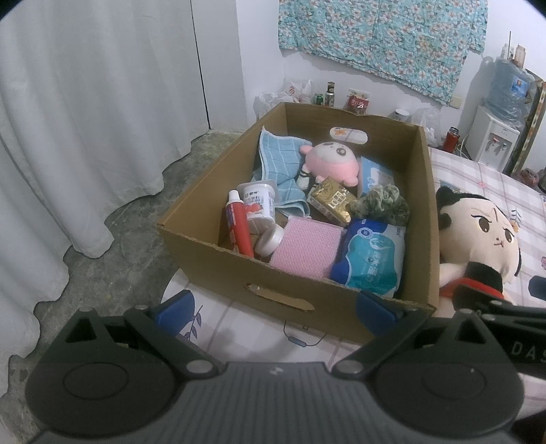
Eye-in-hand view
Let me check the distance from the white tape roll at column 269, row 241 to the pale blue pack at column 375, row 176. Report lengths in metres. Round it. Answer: Somewhere around 0.22 m.
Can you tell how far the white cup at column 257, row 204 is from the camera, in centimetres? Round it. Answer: Roughly 36 cm.
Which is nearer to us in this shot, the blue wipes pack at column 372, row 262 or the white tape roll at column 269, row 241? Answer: It's the blue wipes pack.
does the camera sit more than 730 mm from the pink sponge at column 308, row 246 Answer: No
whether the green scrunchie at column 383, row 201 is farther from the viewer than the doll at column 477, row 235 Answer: Yes
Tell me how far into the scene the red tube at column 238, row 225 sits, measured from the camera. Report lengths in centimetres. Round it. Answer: 33 cm or so.
